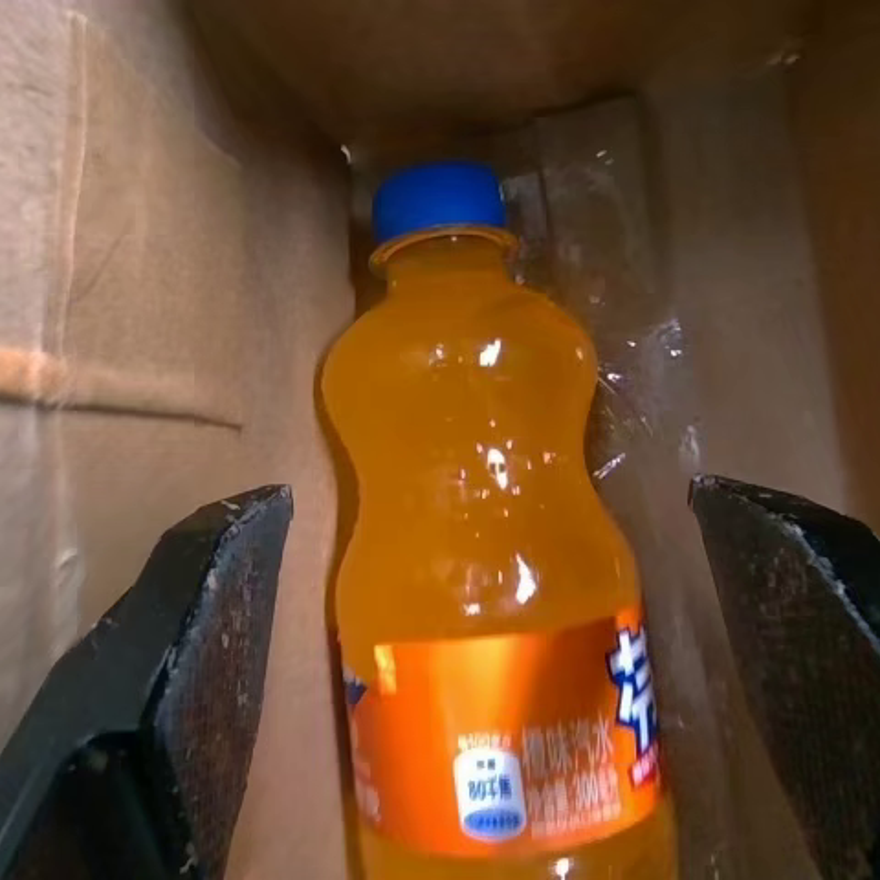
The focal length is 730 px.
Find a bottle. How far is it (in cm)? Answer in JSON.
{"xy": [483, 605], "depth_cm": 12.5}
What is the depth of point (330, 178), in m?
0.16
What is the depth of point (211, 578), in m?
0.07
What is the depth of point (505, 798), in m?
0.12
